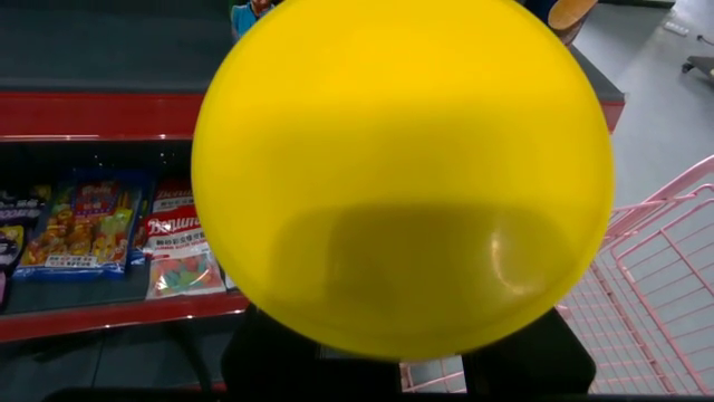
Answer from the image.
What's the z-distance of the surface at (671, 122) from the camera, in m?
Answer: 2.000 m
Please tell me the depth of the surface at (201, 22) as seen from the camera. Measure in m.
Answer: 0.412 m
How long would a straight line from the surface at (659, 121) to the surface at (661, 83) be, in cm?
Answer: 37.3 cm
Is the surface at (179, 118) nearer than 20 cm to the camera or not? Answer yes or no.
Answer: no
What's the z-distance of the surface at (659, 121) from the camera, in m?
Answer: 1.995 m
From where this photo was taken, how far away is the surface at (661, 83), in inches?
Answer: 86.3 in
